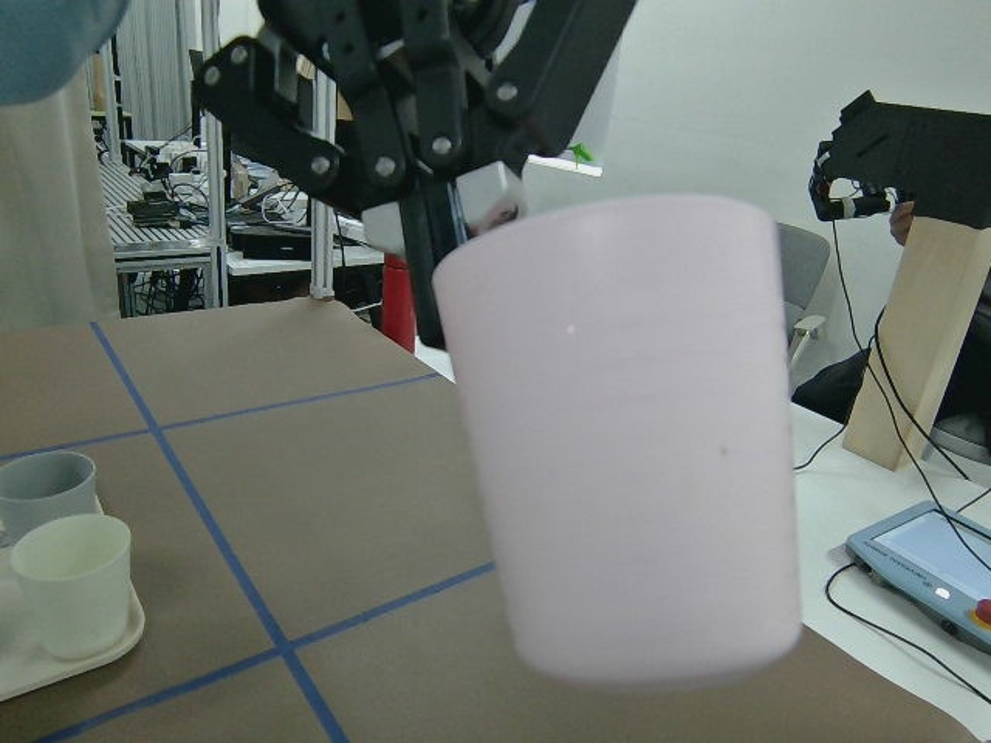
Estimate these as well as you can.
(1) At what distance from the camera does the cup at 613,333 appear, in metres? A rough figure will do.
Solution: 0.15 metres
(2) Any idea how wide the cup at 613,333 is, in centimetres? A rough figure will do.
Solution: 7 centimetres
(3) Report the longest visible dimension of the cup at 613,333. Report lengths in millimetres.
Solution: 103 millimetres
